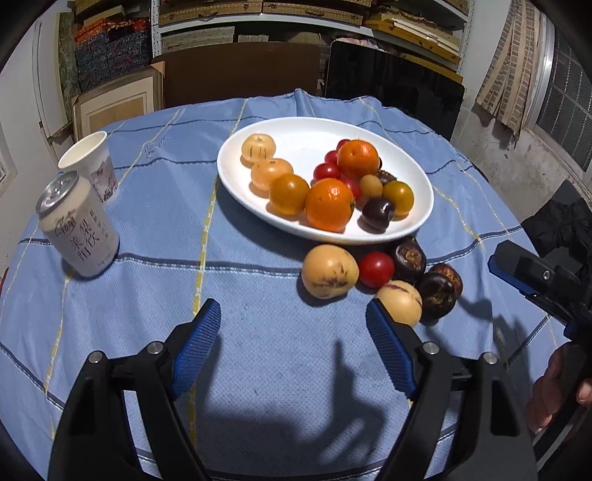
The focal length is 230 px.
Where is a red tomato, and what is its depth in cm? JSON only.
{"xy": [377, 268], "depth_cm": 16.9}
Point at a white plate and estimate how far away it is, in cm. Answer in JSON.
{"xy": [303, 139], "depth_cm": 31.8}
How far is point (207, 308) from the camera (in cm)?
10.1
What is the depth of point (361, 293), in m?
0.18
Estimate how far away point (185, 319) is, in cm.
15.3
